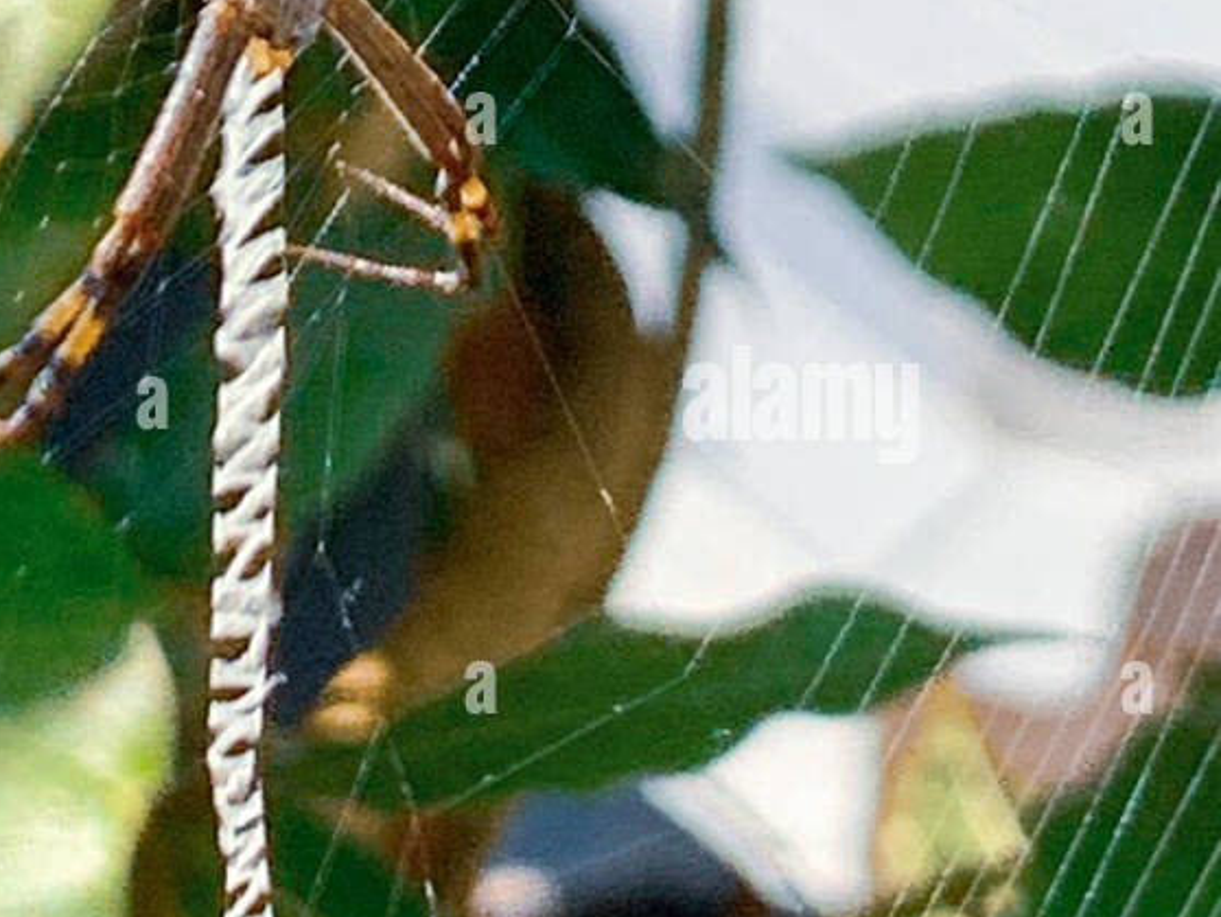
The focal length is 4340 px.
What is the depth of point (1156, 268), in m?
0.228
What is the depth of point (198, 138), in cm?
21.3
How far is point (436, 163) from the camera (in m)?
0.220
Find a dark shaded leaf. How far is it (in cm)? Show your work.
Location: (629, 703)
Edges: (289, 782), (977, 637)
Apparent size = √((977 - 289)² + (782 - 637)²) = 703 px
Physical size ≈ 3.6 cm
Distance = focal length × physical size / apparent size = 4340 × 3.6 / 703 = 22.2 cm
